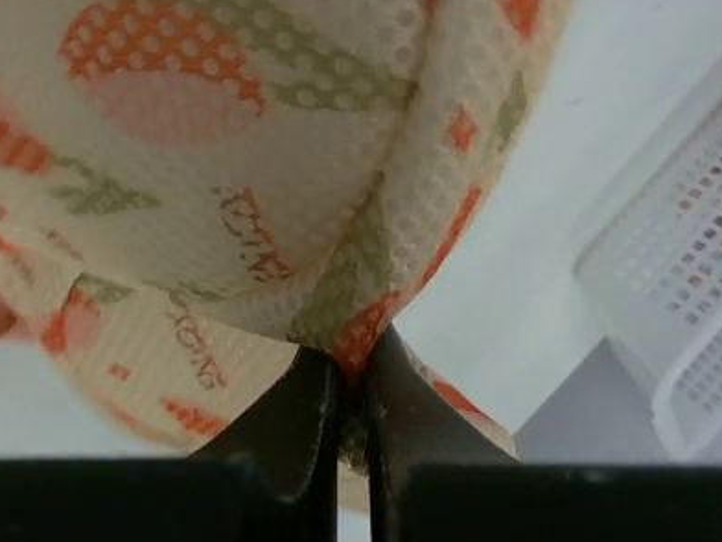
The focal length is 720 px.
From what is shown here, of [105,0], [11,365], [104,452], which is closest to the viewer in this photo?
[105,0]

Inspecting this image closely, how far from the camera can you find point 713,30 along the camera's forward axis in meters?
0.43

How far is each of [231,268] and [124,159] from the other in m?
0.02

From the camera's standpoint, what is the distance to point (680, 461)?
0.114 feet

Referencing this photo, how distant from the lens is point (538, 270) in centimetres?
47.6

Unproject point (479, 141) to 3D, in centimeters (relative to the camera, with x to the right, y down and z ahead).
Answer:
(1.7, -1.8, 10.0)

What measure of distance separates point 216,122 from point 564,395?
1.951 feet

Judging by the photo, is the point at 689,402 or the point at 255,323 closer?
the point at 255,323

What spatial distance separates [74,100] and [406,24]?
0.05 m

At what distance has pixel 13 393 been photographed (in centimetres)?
27.9

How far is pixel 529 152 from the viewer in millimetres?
390

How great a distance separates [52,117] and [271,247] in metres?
0.04

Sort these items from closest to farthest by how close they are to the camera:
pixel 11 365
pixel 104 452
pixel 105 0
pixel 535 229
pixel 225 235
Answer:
pixel 105 0 < pixel 225 235 < pixel 11 365 < pixel 104 452 < pixel 535 229

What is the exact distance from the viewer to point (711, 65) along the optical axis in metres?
0.46

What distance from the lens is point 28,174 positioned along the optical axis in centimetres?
11.8

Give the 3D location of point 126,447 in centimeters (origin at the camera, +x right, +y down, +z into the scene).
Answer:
(-10.7, 8.0, 33.3)

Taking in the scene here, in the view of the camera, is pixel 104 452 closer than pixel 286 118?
No

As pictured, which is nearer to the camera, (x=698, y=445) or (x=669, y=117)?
(x=669, y=117)

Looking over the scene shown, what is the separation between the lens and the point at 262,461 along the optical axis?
7.4 cm

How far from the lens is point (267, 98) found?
96 mm

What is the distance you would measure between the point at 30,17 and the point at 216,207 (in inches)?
1.47

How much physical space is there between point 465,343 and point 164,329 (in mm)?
333

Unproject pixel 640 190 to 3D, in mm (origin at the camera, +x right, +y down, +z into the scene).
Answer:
(193, -56, 494)
